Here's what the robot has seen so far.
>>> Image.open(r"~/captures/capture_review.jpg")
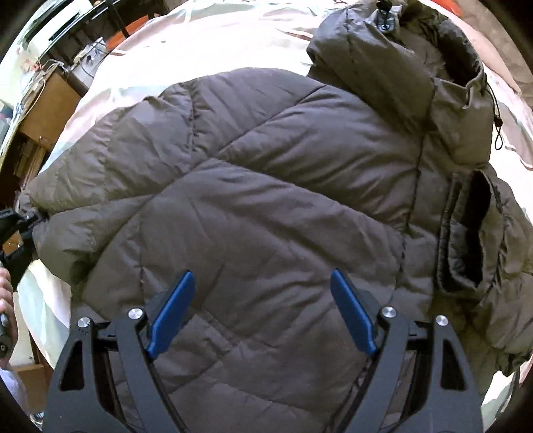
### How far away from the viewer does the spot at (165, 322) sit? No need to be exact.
7 centimetres

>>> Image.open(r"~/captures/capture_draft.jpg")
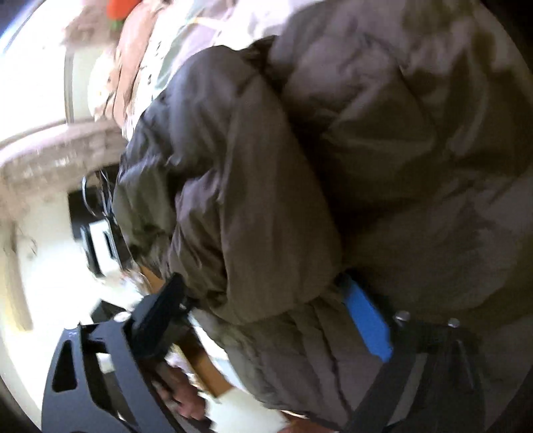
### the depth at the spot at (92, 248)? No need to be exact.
119 centimetres

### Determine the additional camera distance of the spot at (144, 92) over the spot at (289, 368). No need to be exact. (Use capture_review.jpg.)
8 centimetres

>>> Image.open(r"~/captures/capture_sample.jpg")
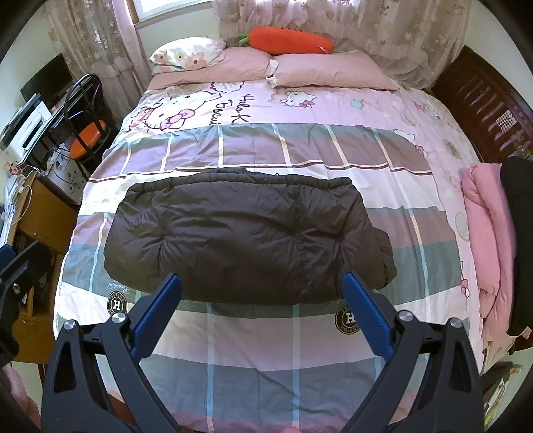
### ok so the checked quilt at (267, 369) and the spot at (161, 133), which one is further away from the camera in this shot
The spot at (161, 133)

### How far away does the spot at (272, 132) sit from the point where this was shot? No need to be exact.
65 centimetres

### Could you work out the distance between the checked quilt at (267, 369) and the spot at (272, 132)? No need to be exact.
69 centimetres

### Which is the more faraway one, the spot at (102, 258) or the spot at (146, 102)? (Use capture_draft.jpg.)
The spot at (102, 258)

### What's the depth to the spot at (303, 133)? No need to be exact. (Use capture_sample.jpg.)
64 centimetres

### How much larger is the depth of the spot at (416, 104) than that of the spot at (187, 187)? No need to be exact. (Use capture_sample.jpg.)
32 centimetres

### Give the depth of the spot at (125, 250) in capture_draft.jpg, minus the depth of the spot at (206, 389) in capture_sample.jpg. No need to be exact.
102 centimetres

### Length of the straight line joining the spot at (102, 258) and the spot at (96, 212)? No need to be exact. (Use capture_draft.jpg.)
37 centimetres

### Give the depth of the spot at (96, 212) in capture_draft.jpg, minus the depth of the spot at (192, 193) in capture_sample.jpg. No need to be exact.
78 centimetres

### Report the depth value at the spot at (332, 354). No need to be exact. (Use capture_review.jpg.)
14 centimetres

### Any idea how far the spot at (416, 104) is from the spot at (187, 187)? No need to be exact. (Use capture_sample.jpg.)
115 centimetres

